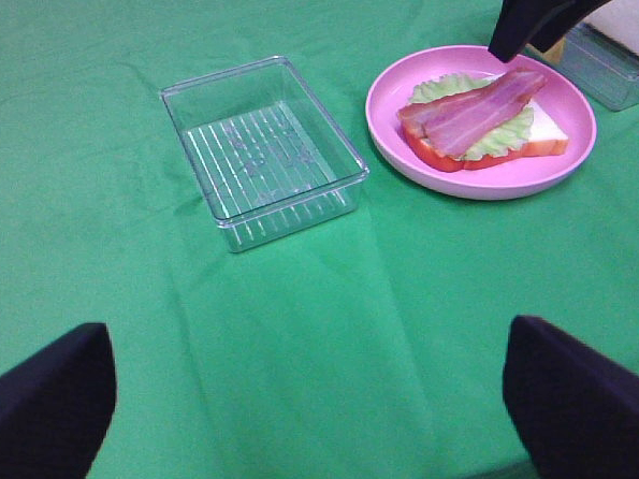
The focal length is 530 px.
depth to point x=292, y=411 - 361 mm
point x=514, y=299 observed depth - 412 mm
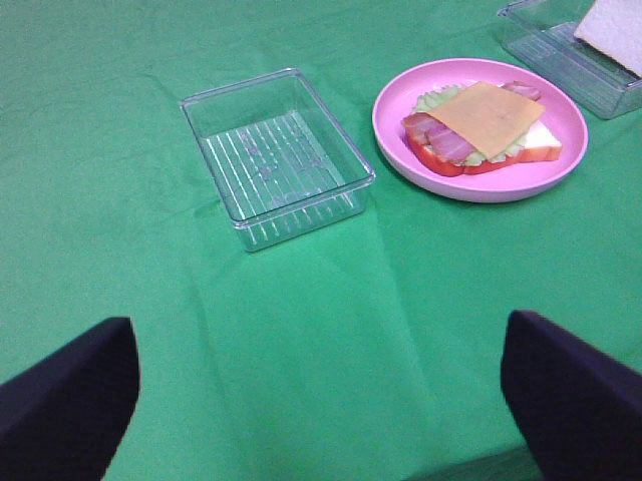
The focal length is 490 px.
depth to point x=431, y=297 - 407 mm
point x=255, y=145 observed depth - 535 mm
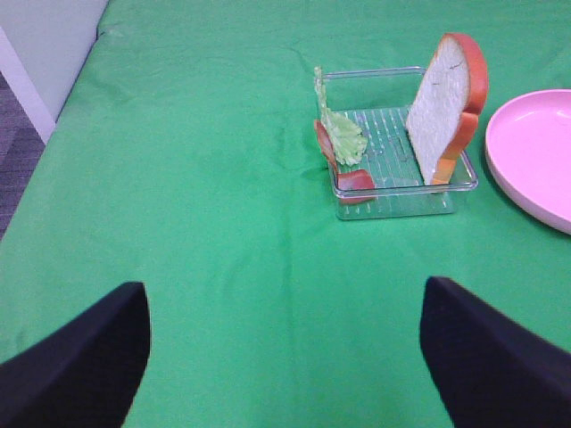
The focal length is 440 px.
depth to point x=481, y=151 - 497 mm
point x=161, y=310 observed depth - 386 mm
